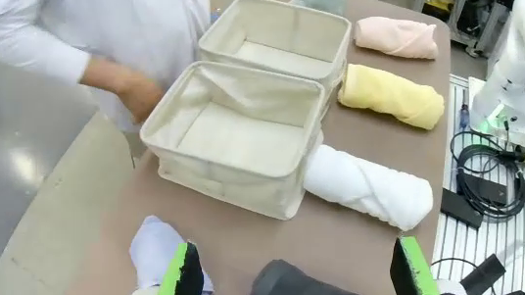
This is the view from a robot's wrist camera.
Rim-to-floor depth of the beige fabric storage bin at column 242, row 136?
125 millimetres

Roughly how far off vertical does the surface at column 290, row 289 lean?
88°

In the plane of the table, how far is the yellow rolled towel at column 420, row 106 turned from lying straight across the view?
24°

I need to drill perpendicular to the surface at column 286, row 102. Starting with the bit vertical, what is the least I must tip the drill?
88°

